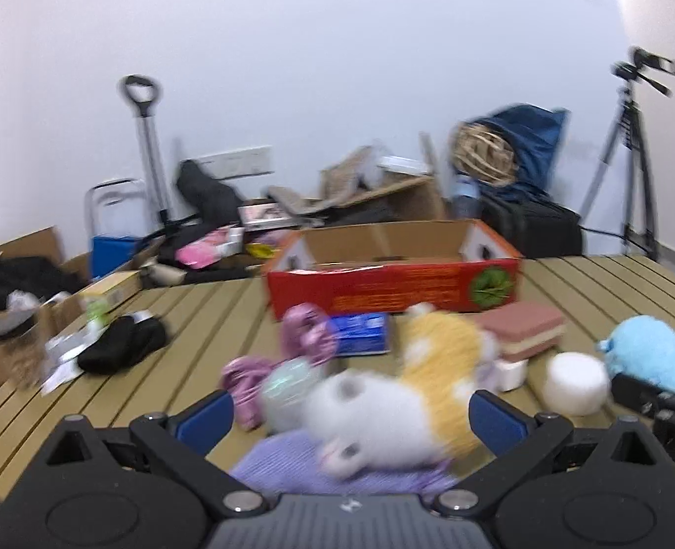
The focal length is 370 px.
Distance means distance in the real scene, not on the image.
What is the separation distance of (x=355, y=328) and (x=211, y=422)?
29.5 centimetres

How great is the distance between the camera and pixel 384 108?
1.122m

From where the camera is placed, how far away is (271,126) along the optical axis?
1.152m

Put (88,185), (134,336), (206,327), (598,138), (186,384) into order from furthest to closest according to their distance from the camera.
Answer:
(88,185) > (598,138) > (206,327) > (134,336) > (186,384)

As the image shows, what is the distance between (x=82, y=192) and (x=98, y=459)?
1.564m

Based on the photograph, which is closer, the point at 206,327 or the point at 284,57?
the point at 206,327

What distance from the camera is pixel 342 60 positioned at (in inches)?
42.16

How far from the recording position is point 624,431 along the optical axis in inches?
2.77

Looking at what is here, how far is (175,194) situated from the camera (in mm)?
1202

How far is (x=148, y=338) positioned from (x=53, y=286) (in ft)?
2.928

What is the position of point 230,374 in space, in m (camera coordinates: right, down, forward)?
(-0.097, 0.088, 0.314)

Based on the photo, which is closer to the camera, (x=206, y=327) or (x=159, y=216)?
(x=206, y=327)

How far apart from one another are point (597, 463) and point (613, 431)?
2.1 cm

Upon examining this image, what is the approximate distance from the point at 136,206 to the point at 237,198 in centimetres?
45.6

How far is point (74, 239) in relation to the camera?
4.181 feet

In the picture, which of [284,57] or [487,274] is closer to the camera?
[487,274]

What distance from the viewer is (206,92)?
110.9 centimetres

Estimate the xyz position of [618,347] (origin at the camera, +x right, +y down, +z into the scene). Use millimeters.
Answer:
(174, 42, 177)

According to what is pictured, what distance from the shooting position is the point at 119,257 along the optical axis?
3.729 feet

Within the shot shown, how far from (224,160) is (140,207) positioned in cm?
37.8

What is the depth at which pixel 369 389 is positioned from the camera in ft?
0.664

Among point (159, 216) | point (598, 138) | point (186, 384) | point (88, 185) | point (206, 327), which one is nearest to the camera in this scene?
point (186, 384)

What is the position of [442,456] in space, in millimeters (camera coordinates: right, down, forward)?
(63, 109, 197)
